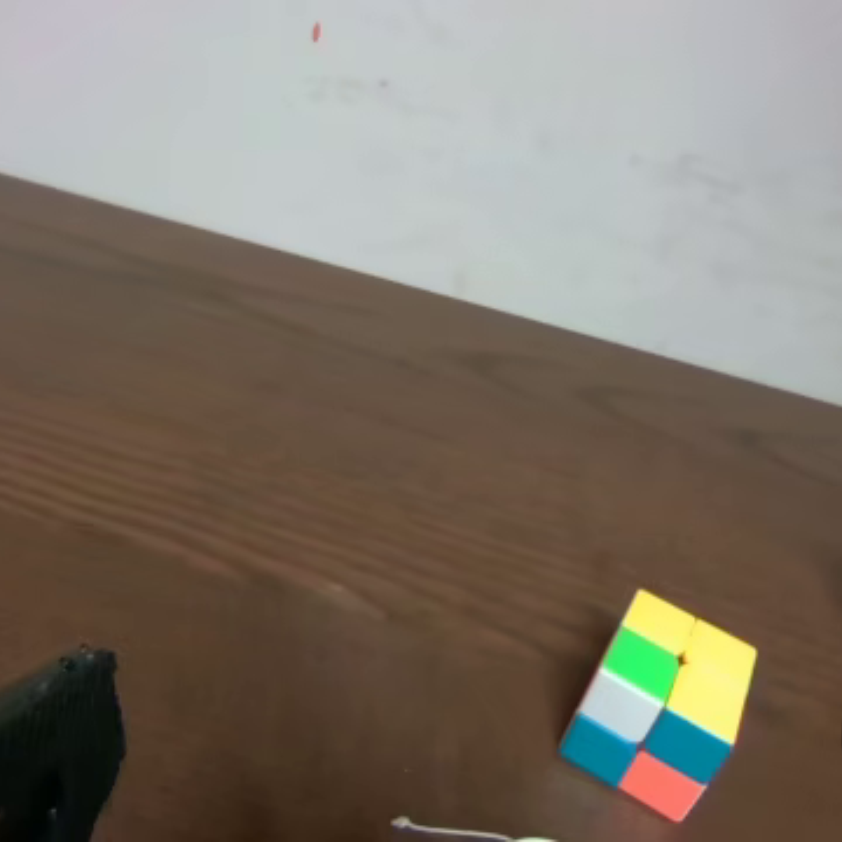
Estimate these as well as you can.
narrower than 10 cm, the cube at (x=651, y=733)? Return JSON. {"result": true}
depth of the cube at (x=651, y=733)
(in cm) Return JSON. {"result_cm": 26.0}
